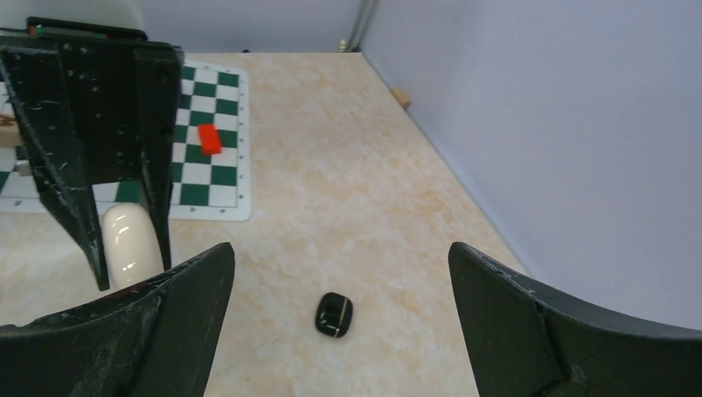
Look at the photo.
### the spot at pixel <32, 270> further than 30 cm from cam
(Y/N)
Y

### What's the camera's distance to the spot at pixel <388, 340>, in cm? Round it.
46 cm

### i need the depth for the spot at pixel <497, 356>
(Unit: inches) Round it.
4 in

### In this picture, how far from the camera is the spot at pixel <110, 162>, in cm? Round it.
22 cm

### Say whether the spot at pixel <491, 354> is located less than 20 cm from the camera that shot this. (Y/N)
Y

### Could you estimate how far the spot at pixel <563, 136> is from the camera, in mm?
556 mm

